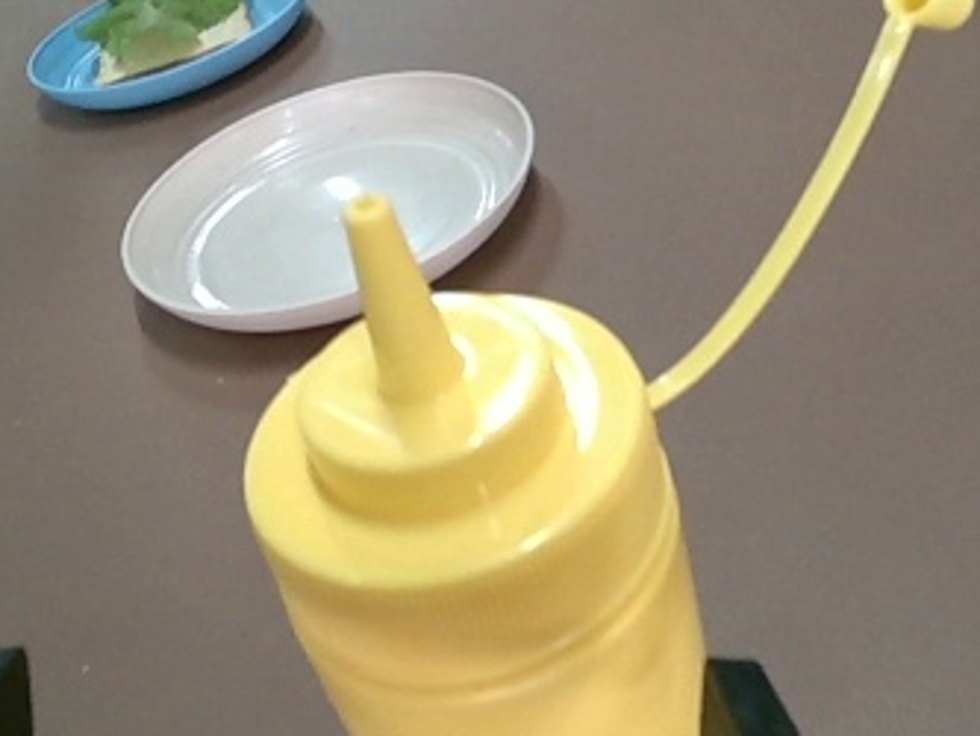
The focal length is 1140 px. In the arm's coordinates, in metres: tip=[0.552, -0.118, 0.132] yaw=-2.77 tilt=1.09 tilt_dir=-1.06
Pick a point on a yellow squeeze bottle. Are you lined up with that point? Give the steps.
Yellow squeeze bottle: at (460, 487)
Going straight down, the gripper lands at: (376, 684)
Error right in the picture ≈ 0.021 m
Error up in the picture ≈ 0.002 m
Picture right, in the arm's axes = (cos(yaw), sin(yaw)) = (cos(-2.77), sin(-2.77)) = (-0.932, -0.363)
Picture up, in the arm's axes = (-sin(yaw), cos(yaw)) = (0.363, -0.932)
Move = error right × picture right + error up × picture up = 0.021 × (-0.932, -0.363) + 0.002 × (0.363, -0.932) = (-0.019, -0.009) m
New position = tip + move = (0.552, -0.118) + (-0.019, -0.009) = (0.533, -0.127) m
Distance to move = √((-0.019)² + (-0.009)²) = 0.021 m
Lined up (within 0.02 m)? 0.021 ≥ 0.02, so no
